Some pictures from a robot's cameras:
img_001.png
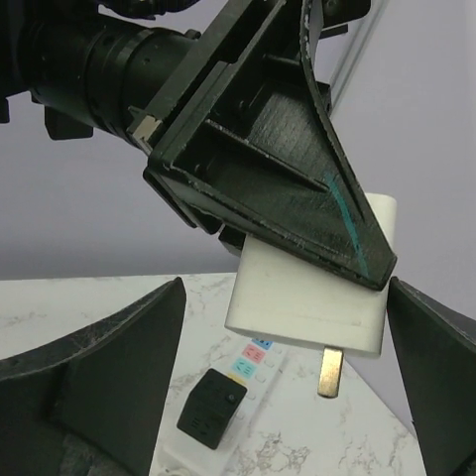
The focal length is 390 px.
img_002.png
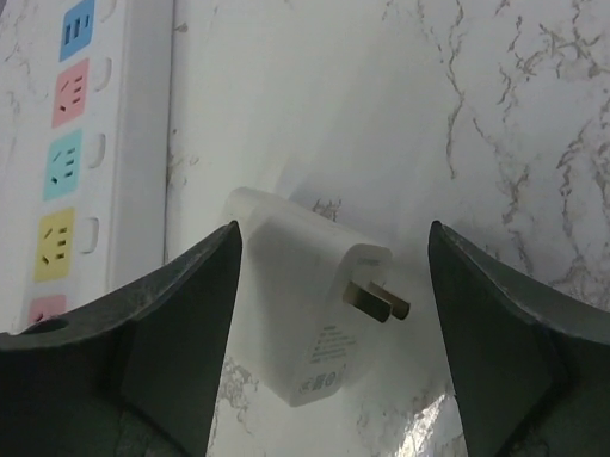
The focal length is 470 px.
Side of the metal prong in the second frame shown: right.
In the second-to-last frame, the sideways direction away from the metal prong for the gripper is left.
